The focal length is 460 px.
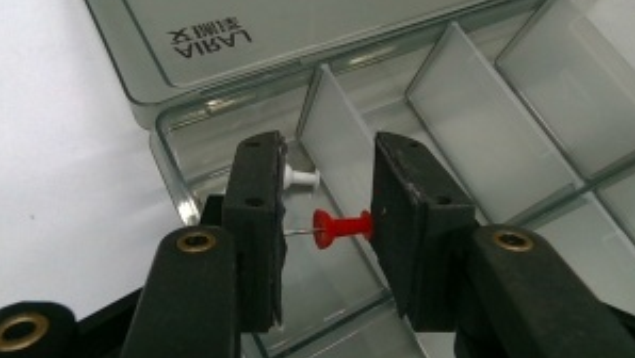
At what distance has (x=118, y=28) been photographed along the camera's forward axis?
15.6cm

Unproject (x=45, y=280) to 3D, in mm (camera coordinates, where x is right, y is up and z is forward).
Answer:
(-78, -29, 129)

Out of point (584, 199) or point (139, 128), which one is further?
point (139, 128)

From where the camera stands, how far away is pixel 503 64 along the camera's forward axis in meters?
0.193

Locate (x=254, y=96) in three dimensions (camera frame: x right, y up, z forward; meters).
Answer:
(-0.018, 0.023, 0.127)

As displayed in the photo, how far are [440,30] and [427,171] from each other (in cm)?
7.6

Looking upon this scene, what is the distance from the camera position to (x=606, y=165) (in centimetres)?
17.2

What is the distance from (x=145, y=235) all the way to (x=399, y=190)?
8.8 cm

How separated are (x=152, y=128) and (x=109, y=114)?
0.051 metres

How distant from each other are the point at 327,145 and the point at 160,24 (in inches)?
3.14

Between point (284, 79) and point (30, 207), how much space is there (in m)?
0.086

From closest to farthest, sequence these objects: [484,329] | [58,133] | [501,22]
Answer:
[484,329]
[58,133]
[501,22]

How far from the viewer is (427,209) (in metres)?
0.078

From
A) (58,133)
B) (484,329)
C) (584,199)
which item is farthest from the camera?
(58,133)

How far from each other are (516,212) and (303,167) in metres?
0.071

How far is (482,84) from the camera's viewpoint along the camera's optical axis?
0.144 metres

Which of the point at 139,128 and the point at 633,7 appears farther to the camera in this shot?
the point at 633,7

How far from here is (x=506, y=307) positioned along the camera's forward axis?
0.205 feet

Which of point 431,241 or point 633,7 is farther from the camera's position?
point 633,7

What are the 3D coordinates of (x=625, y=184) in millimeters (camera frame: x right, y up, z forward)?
(109, -2, 168)

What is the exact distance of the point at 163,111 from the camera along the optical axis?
0.115m

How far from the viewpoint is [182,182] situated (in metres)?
0.109

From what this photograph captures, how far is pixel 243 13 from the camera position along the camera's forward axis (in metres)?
0.180
